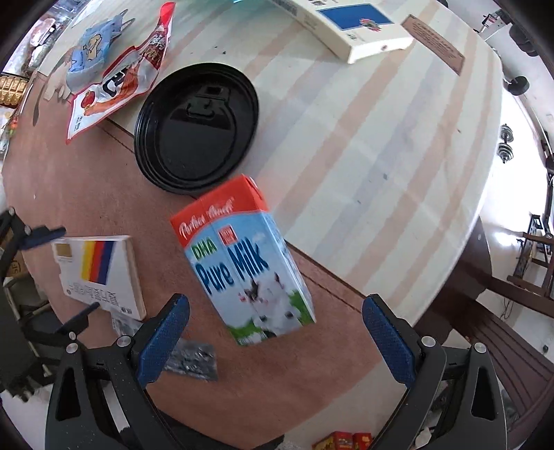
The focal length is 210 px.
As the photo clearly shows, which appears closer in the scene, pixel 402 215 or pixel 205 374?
pixel 402 215

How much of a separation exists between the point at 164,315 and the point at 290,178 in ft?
0.34

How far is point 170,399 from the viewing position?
17.7 cm

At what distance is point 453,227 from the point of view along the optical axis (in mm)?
123

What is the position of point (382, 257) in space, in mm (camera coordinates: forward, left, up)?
(131, -73, -15)

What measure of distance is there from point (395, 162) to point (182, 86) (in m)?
0.16

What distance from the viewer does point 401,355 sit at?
6.2 cm

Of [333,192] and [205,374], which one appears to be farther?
[205,374]

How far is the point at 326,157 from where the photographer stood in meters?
0.12

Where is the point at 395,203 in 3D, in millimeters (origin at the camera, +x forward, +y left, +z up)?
(125, -80, 20)

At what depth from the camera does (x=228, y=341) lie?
151mm

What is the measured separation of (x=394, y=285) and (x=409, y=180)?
75 mm

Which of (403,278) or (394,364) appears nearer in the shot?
(394,364)

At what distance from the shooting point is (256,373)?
154 millimetres

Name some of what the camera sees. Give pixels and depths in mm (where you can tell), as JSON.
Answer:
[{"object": "red-and-white snack wrapper", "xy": [121, 76]}, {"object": "milk carton", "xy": [242, 262]}, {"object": "black round lid", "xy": [197, 127]}, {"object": "pale striped tabletop", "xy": [381, 145], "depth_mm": 120}, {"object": "blue wrapper", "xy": [92, 48]}]

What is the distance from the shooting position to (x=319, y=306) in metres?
0.14

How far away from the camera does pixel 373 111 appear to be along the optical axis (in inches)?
4.57

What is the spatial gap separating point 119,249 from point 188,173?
89 mm
